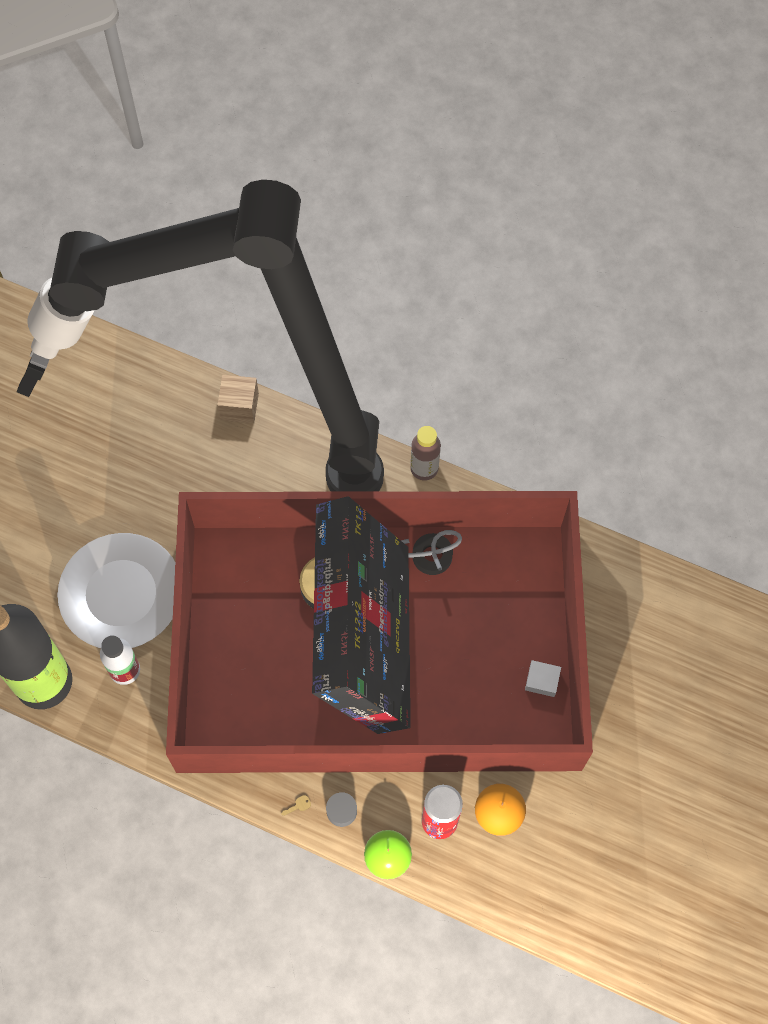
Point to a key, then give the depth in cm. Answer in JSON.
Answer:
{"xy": [299, 805], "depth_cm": 219.3}

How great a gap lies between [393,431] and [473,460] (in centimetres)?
19.0

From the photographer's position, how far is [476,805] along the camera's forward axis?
2154 millimetres

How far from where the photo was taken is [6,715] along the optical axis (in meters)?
3.081

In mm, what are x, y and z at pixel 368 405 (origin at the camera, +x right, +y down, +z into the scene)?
(-35, -239, 3357)

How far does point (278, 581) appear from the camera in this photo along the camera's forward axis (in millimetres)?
2326

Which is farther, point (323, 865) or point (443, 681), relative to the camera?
point (323, 865)

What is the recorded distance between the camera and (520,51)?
12.249 feet

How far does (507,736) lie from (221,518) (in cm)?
55.1

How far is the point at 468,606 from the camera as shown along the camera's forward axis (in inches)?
91.04

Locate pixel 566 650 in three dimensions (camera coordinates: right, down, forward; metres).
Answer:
(0.278, 0.211, 2.287)

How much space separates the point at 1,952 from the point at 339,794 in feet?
3.568

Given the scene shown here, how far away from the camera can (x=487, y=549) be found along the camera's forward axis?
234.9cm

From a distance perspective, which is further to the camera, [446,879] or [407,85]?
[407,85]

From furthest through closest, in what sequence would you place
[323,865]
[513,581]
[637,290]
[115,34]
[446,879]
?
[637,290]
[115,34]
[323,865]
[513,581]
[446,879]

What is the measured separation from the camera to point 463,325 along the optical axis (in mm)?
3437

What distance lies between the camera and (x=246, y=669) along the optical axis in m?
2.272

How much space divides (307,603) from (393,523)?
0.608 feet
